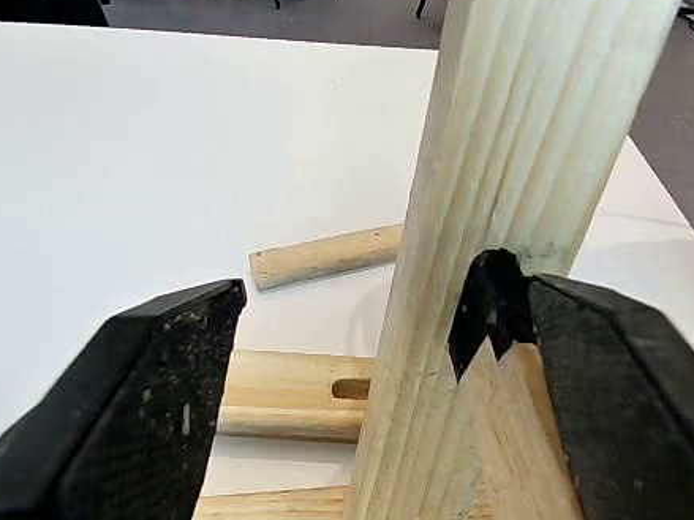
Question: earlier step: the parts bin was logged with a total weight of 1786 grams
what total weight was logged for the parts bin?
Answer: the parts bin was logged at 1786 grams.

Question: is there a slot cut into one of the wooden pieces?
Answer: yes, there is

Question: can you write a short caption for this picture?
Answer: black gripper jaws reach around an upright wooden post, with more wood pieces lying on a white surface.

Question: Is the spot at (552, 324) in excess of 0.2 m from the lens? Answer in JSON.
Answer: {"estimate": false}

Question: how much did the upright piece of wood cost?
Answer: can't tell from the photo

